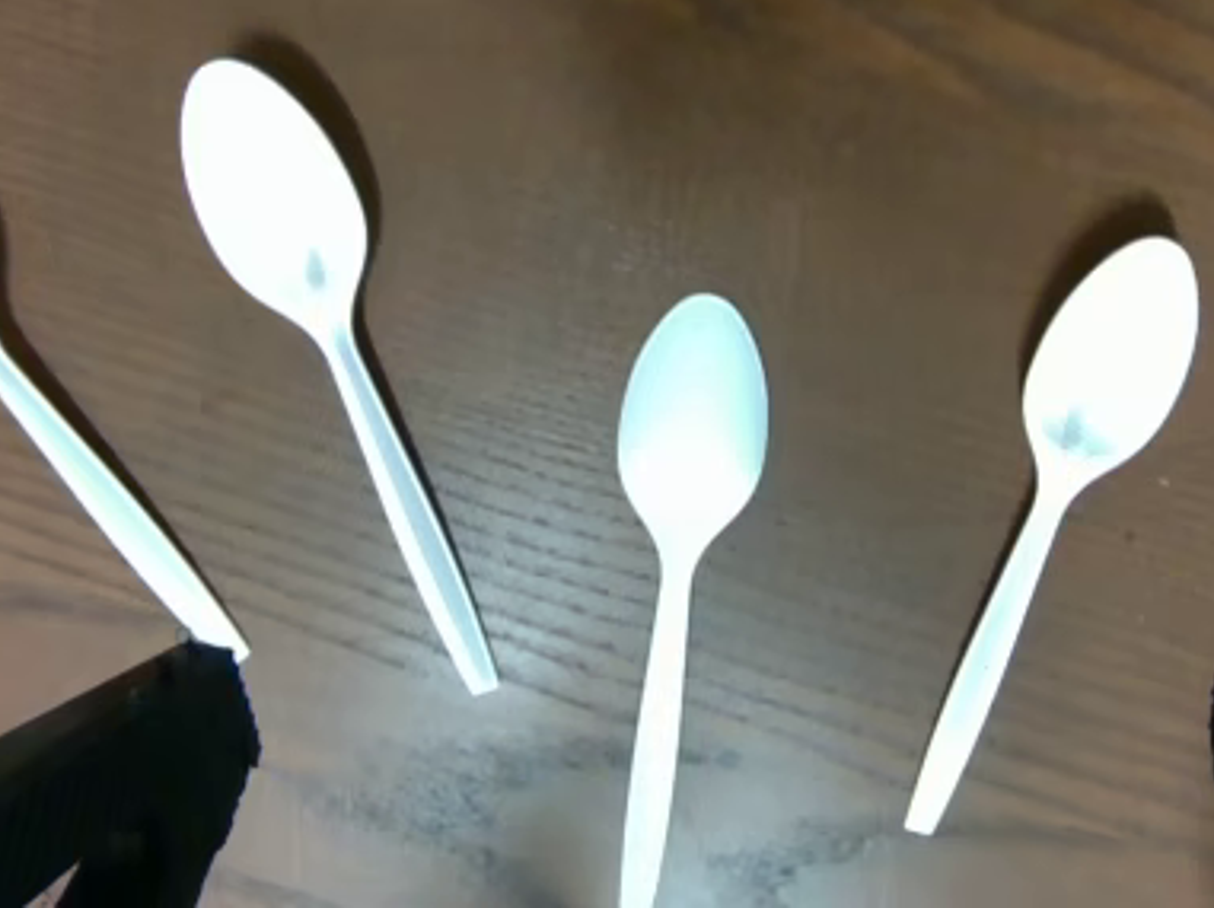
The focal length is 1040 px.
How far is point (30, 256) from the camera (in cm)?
25.6
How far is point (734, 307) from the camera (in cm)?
26.3
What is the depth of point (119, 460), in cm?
26.3
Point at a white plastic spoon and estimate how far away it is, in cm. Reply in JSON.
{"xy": [269, 176], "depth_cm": 24.3}
